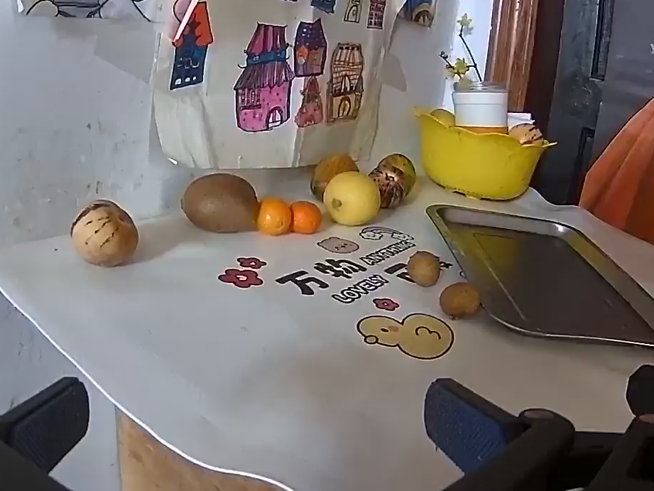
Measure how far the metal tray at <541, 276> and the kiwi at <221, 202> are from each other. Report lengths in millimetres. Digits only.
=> 312
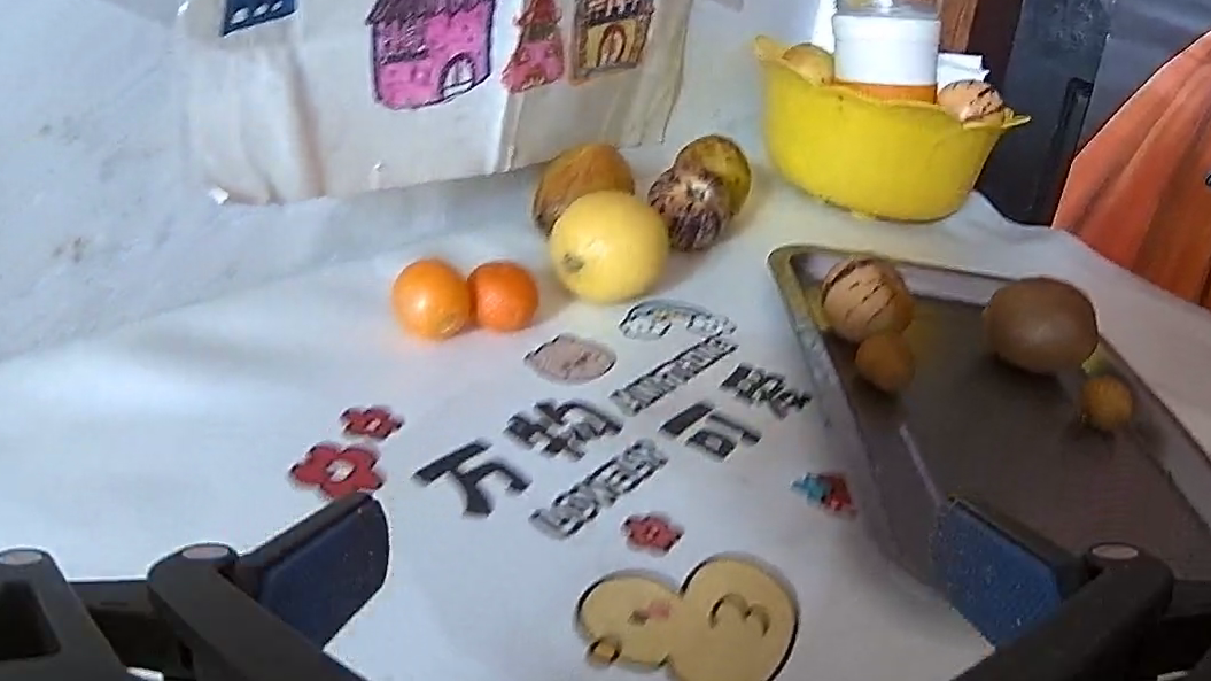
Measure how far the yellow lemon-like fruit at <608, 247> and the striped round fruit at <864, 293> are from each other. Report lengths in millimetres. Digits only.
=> 127
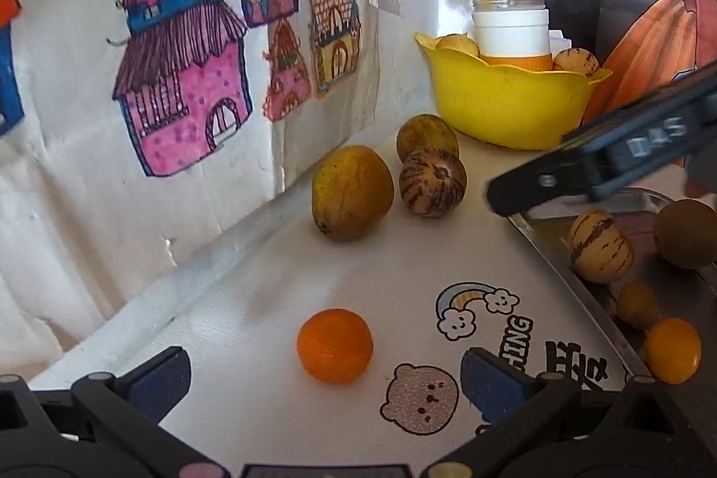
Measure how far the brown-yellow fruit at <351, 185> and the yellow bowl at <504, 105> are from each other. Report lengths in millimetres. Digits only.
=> 212
